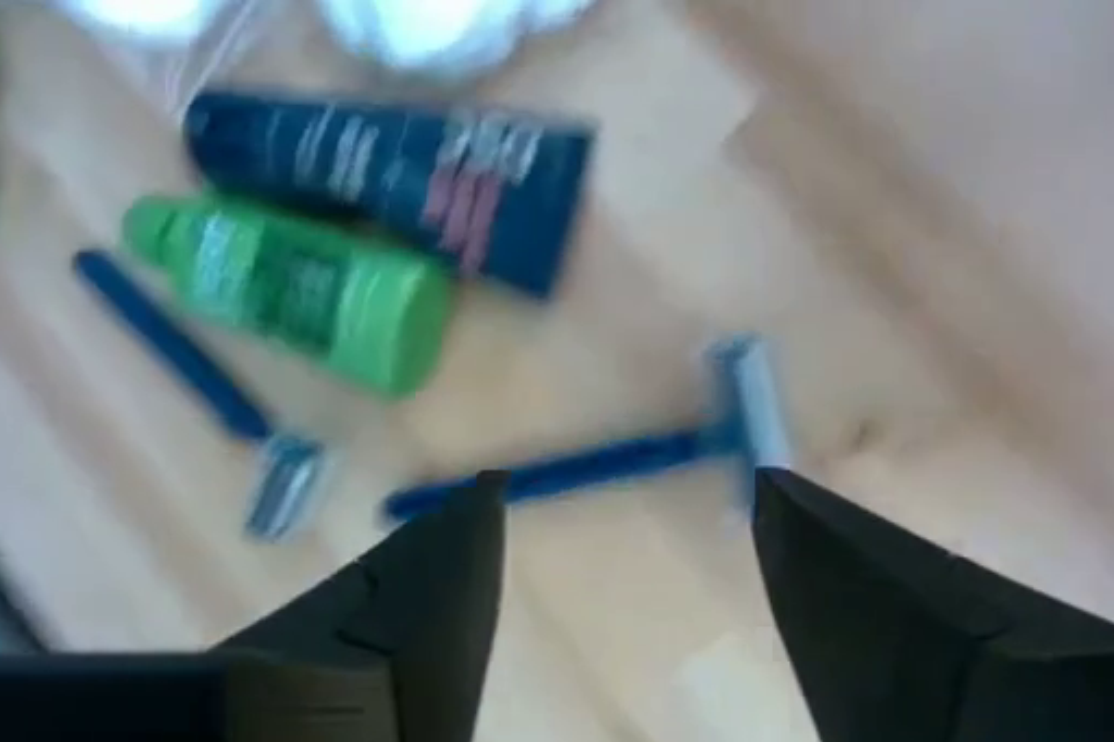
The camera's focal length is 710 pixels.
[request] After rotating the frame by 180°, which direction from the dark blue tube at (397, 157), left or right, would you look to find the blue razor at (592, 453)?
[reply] left
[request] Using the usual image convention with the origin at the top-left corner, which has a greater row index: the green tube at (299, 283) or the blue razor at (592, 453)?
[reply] the blue razor
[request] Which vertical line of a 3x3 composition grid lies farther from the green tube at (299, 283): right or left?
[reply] right
